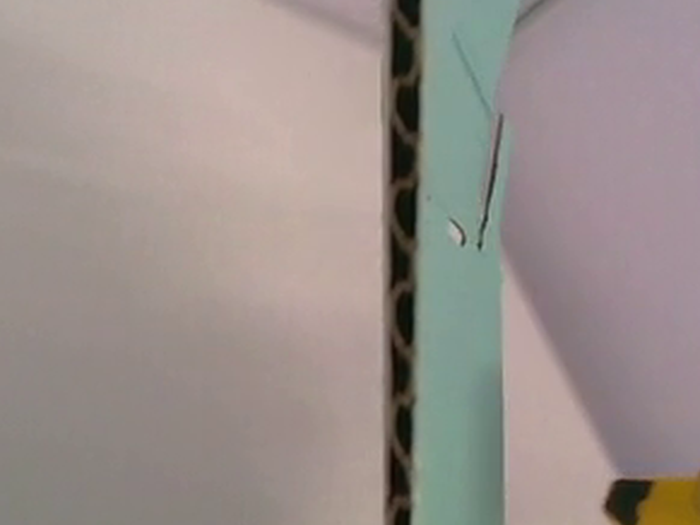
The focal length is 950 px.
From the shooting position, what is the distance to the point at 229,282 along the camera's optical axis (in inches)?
19.13

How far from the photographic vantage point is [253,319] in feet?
1.588

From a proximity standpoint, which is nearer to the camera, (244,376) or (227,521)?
(227,521)

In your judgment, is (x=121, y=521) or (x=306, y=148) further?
(x=306, y=148)

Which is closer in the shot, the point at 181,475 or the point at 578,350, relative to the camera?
the point at 181,475

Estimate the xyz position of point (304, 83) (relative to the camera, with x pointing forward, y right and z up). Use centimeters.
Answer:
(69.8, -3.2, 12.7)

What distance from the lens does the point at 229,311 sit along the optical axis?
0.472 m

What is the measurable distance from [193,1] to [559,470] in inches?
15.88

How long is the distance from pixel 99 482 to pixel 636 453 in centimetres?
53.2

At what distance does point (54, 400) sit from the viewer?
1.165ft

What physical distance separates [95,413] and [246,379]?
3.83 inches

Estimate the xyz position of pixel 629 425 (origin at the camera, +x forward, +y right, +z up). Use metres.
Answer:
(0.764, 0.232, -0.135)

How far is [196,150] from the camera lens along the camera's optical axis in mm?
535

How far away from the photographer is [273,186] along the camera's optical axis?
0.576 metres

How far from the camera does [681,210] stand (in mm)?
753

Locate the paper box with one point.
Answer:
(455, 393)

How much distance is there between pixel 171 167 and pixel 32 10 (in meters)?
0.102

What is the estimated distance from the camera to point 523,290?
82.8 centimetres
